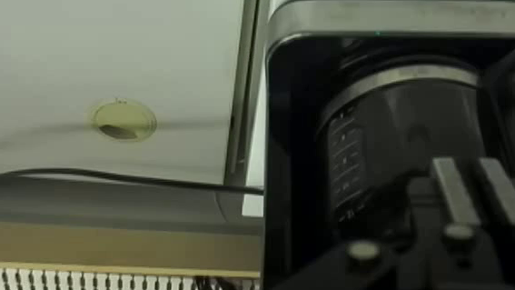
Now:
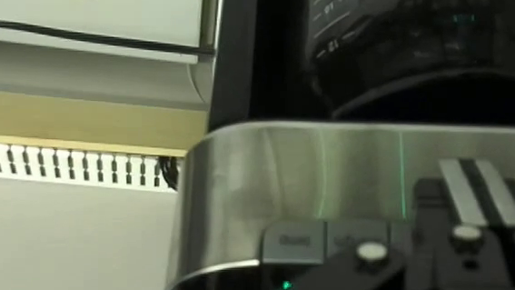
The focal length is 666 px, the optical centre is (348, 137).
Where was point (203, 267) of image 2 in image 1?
out of view
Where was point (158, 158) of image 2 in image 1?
[194, 278]
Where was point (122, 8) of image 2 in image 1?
[161, 149]
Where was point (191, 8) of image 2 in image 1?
[218, 145]
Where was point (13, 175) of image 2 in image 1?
out of view
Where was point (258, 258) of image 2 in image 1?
out of view
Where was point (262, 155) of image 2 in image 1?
out of view
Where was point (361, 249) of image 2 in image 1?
on the gripper
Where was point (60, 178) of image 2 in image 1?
out of view
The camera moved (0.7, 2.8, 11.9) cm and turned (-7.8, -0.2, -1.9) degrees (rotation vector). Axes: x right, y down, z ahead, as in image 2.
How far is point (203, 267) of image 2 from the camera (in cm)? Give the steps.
Match in image 1: out of view, so can't triangulate
Depth ≈ 17.1 cm
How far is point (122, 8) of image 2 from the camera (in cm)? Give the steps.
Match in image 1: (161, 149)
Lens distortion: small
Corrected for the turn = (161, 149) rotated by (7.8, 0.2, 1.9) degrees = (163, 52)
Parallax in y = 52 - 8 = 44 px
Pixels from centre = 52 - 137 = -85 px
Depth = (focal length * move down - pixels from centre * move ahead) / parallax = (666 * 2.8 - (-85) * 11.9) / 44 = (1864.8 - (-1011.5)) / 44 = 2876.3 / 44 = 65.4 cm
